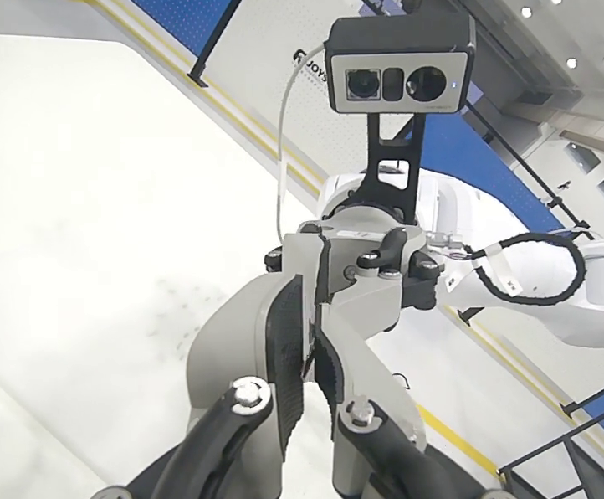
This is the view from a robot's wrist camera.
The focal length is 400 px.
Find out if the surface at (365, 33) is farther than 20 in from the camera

No.

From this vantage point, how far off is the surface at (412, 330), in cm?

264.7

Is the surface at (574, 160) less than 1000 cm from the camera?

Yes.

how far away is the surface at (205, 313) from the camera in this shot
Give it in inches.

14.6

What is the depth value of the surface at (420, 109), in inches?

8.0

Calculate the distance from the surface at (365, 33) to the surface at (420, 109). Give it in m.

0.042

